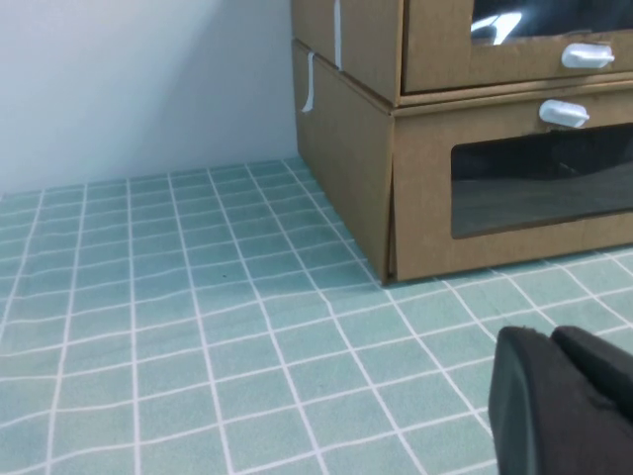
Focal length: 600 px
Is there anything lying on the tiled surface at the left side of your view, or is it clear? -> It is clear.
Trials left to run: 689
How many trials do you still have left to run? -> 689 trials
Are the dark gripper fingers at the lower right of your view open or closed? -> They look closed, or nearly so, with the two fingers right next to each other.
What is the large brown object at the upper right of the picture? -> A brown cardboard-like cabinet
Which one is closer to the lens, the pale wall at [139, 89] or the spot at [124, 270], in this image? -> the spot at [124, 270]
